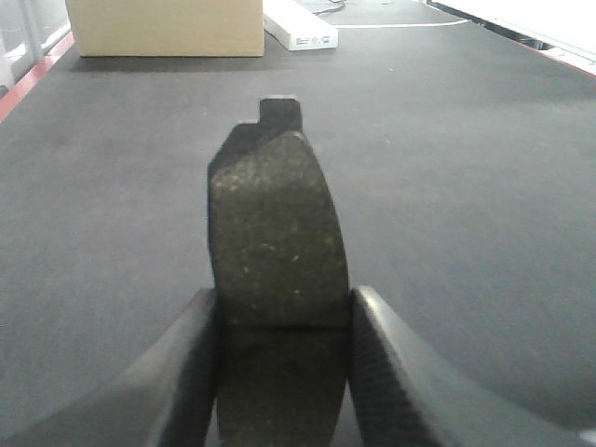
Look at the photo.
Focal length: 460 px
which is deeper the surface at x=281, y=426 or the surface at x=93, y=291 The surface at x=93, y=291 is more distant.
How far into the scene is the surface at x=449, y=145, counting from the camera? The camera is 740 mm from the surface at x=449, y=145.
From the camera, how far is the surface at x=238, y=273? I'd say 116 mm.
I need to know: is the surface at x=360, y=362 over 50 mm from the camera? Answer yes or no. Yes
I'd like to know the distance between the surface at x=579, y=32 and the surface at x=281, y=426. The distance is about 1369 mm.
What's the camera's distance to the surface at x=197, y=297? Close to 117 mm.
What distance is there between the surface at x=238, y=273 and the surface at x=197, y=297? About 12 mm apart.
